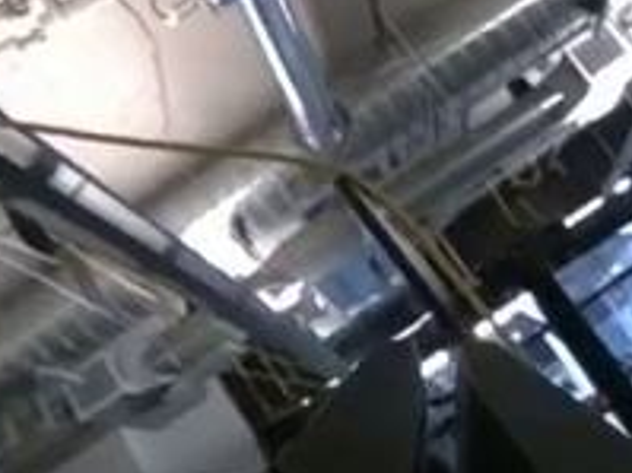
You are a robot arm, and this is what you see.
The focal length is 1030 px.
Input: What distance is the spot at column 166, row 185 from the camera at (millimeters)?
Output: Looks like 4831 millimeters.
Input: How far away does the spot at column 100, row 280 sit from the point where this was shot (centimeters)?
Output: 501.0 centimeters or so.
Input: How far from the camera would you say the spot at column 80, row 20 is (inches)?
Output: Roughly 137.3 inches from the viewpoint.
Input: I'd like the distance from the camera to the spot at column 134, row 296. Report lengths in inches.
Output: Depth: 204.7 inches.
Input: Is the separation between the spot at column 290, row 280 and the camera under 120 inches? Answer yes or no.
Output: no
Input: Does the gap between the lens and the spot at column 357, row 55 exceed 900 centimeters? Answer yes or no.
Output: no
